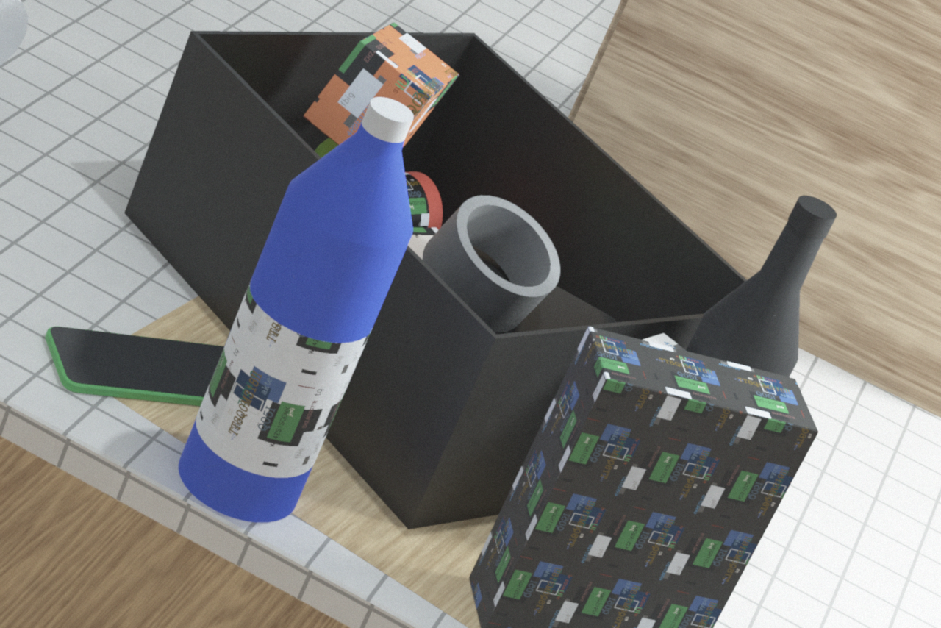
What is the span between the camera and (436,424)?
187.2 centimetres

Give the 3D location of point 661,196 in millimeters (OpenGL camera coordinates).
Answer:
(169, 104, -2357)

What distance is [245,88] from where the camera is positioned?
6.572 feet

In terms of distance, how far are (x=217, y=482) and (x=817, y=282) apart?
2.383 feet

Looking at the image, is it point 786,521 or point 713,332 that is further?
point 786,521

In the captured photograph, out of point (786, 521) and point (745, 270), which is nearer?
point (786, 521)

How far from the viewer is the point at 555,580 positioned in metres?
1.810

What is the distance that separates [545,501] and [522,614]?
95 mm

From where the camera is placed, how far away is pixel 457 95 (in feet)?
7.436

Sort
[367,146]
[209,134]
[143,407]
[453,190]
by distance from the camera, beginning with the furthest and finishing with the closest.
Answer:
[453,190]
[209,134]
[143,407]
[367,146]

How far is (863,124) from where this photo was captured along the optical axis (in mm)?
2280

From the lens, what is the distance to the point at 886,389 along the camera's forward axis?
93.38 inches

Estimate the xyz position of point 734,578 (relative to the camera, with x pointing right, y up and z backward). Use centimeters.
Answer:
(18.2, -18.2, -183.3)

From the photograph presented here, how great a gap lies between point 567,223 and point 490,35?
1.876ft

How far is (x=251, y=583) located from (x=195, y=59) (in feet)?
3.622

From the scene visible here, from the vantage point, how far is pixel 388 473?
1913 mm

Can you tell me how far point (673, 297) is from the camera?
6.892 ft
